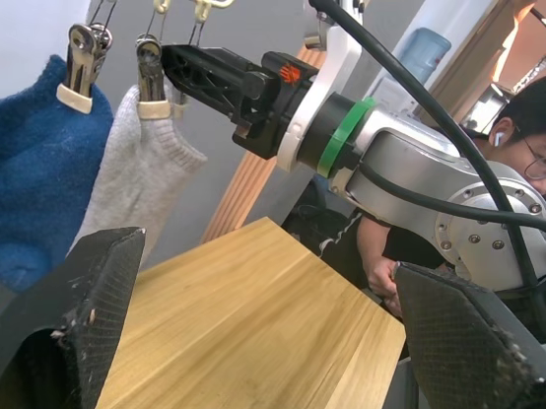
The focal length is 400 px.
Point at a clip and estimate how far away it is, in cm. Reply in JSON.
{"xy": [153, 107], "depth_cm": 22.7}
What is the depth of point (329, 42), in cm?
20.3
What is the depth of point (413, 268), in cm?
10.1
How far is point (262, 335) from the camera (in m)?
0.46
